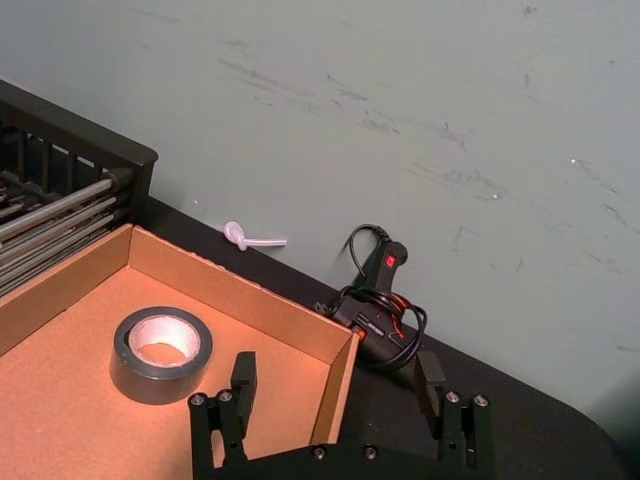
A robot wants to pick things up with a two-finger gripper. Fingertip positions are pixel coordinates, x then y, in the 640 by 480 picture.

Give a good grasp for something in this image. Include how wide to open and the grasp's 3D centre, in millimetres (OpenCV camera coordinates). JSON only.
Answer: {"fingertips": [[92, 352], [223, 368]], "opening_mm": 82, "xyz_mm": [-106, 76, 257]}

